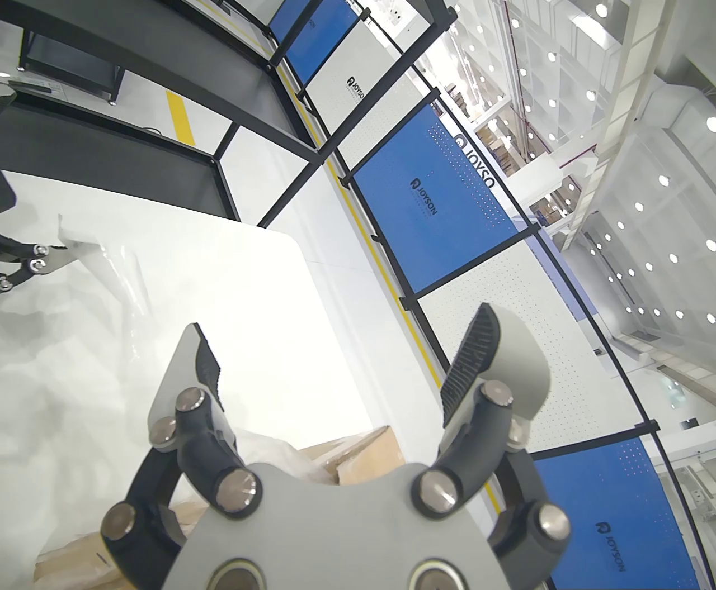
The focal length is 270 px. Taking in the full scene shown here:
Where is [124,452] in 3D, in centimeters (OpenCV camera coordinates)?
(-20.1, 14.3, 24.8)

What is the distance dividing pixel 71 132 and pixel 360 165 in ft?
7.894

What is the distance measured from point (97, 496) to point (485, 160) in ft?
8.366

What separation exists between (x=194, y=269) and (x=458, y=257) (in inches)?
82.76

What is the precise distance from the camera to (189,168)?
83.4 cm

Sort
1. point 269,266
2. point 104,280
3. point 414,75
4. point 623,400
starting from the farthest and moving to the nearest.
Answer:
1. point 414,75
2. point 623,400
3. point 269,266
4. point 104,280

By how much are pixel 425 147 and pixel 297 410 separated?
2.522m

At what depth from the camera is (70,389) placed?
242 mm

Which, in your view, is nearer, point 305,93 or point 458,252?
point 458,252

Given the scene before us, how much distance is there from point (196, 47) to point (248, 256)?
0.467 m

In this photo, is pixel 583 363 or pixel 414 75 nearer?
pixel 583 363

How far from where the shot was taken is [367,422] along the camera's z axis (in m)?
0.490

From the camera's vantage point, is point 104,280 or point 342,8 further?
point 342,8

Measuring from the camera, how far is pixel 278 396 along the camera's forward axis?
38.9cm

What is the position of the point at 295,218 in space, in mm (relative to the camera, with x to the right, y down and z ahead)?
(-329, -517, 1818)

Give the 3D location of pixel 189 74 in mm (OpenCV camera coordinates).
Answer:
(-264, -387, 447)

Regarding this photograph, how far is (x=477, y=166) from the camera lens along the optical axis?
206.3 cm

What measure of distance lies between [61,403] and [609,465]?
252.4cm

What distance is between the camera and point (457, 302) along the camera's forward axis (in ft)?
7.087

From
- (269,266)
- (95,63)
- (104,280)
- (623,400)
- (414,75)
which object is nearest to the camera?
(104,280)

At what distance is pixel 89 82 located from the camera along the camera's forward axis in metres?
1.106

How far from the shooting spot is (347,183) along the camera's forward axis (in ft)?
9.058

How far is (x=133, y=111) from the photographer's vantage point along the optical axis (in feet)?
4.172
